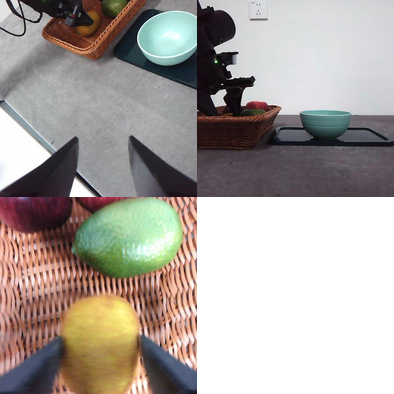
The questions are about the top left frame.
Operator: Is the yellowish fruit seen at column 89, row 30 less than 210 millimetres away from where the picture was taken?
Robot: No
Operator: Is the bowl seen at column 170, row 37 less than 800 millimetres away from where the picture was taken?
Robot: Yes
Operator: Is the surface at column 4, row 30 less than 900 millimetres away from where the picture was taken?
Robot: Yes
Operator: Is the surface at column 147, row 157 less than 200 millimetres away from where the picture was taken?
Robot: Yes
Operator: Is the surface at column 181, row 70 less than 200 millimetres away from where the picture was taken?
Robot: No
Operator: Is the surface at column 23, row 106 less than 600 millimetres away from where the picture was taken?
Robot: Yes
